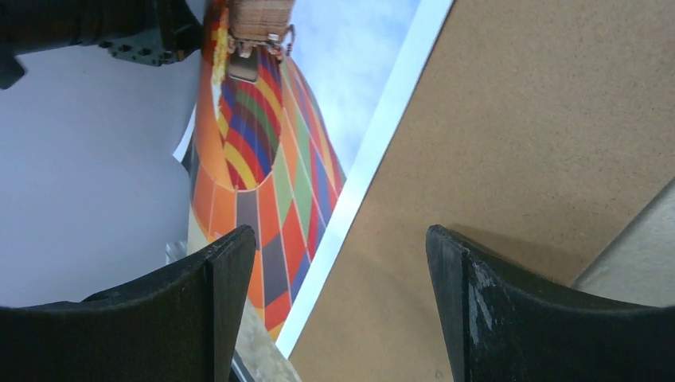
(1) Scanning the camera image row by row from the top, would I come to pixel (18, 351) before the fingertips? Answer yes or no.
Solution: No.
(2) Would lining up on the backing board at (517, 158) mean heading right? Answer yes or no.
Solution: yes
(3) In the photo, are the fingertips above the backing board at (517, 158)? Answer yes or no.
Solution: No.
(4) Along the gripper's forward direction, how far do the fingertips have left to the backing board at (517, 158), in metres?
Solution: 0.007 m from the fingertips.
